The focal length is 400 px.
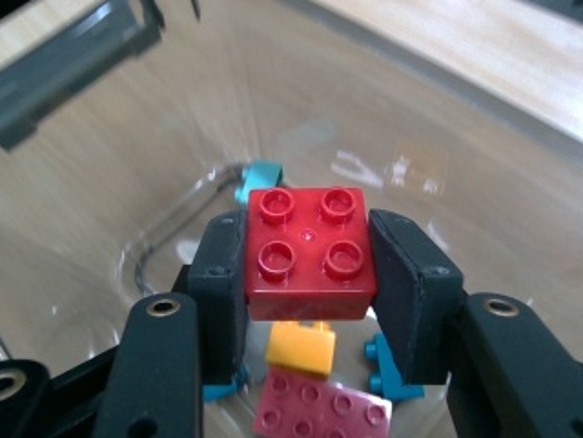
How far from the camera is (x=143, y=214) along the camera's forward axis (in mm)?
264

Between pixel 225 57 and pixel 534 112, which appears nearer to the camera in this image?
pixel 225 57

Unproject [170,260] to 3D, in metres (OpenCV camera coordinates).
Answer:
(-0.078, 0.026, 0.252)

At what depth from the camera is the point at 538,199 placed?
0.455 ft

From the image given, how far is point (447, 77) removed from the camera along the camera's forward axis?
14.0 centimetres

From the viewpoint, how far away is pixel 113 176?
224 mm

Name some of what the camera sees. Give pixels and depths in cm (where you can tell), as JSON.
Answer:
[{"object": "flat dark-red studded plate", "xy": [323, 413], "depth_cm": 19.3}, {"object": "red square four-stud building brick", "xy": [310, 252]}, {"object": "small orange brick", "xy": [301, 349], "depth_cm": 18.9}]

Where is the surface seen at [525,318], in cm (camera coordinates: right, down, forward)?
(3.8, 1.6, 6.5)

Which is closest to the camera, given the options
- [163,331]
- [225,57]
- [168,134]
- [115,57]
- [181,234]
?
[163,331]

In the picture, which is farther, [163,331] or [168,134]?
[168,134]

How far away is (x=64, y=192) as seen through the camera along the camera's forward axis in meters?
0.203

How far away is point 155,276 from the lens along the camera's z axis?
0.813 ft

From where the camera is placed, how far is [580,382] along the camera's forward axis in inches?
2.05

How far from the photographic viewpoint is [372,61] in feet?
0.500

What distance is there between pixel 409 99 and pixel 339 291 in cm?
9.5

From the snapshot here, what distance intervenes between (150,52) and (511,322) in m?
0.195

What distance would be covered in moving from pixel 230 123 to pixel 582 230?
19.5 centimetres

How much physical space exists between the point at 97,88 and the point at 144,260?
0.112 metres
